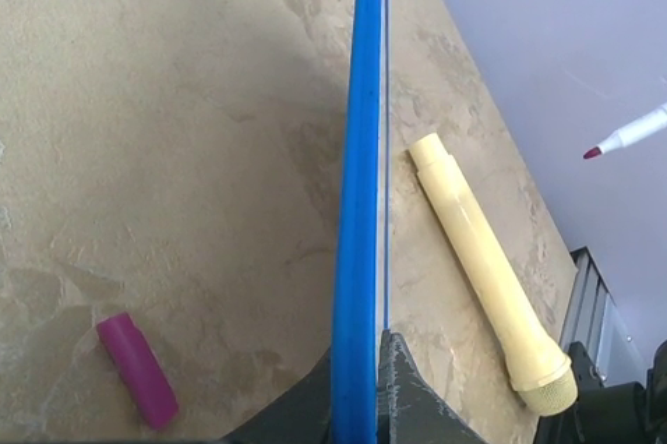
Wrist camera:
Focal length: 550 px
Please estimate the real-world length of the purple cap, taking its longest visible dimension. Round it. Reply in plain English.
The longest measurement of the purple cap is around 4 centimetres.
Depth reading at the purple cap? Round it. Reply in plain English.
The camera sees the purple cap at a depth of 19 centimetres.
